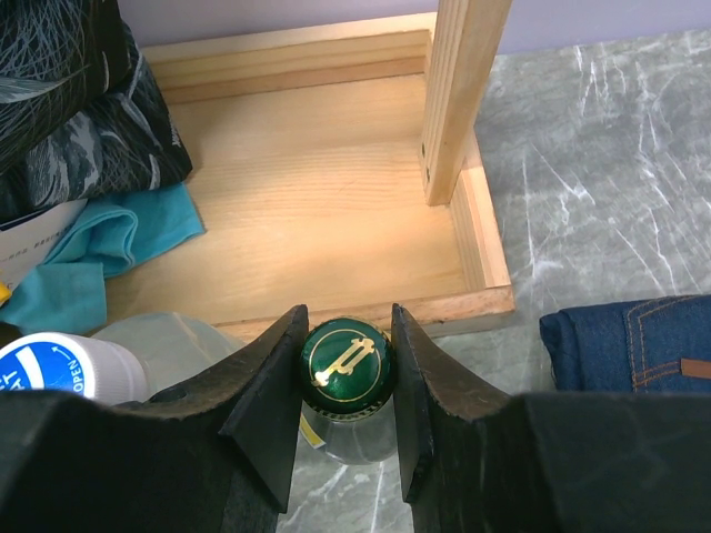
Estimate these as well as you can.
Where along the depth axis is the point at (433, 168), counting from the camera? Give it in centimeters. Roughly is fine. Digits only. 28
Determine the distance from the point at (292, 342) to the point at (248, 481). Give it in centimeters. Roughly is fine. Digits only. 4
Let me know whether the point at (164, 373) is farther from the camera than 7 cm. Yep
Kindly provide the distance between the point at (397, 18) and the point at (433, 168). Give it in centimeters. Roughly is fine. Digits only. 13
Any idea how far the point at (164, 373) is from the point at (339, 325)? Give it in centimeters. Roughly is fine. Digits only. 5
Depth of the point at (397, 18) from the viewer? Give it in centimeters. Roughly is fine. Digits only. 33
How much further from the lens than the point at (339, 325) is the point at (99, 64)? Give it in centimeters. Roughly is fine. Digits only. 11
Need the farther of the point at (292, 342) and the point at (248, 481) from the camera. point at (292, 342)
